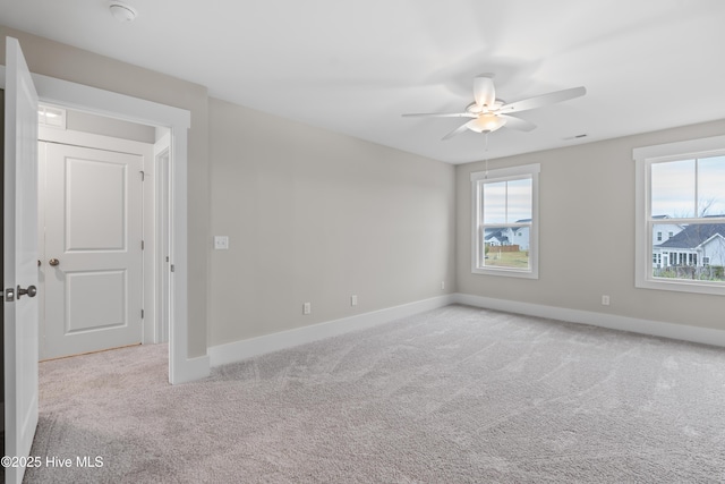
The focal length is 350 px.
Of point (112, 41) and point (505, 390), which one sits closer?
point (112, 41)

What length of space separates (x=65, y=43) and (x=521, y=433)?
386 cm

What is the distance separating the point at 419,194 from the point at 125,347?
168 inches

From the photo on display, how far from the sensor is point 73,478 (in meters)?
1.75

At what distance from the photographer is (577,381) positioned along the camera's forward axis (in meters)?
2.92

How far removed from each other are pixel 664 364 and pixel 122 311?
541 cm

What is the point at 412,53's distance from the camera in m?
2.45

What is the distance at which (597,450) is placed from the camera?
1.98m

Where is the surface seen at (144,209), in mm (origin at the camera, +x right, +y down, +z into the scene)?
(-2419, -364, 3908)

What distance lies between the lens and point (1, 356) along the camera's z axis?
7.28ft

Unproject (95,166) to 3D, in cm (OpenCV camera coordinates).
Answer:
(-271, -77, 358)

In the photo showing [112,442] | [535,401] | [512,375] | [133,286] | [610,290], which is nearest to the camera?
[112,442]

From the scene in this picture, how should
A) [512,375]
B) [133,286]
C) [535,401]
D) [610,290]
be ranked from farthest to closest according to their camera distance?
1. [610,290]
2. [133,286]
3. [512,375]
4. [535,401]

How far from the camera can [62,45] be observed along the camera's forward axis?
2.34 m

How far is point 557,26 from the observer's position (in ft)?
6.95

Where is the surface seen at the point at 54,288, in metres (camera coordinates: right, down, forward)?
(-2.92, 0.44, 3.35)

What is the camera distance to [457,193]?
245 inches

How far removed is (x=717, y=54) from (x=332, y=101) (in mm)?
2892

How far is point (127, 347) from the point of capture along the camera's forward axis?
3744 millimetres

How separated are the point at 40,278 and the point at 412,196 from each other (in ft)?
14.6

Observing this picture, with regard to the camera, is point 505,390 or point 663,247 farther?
point 663,247

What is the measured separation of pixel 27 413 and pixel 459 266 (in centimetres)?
559
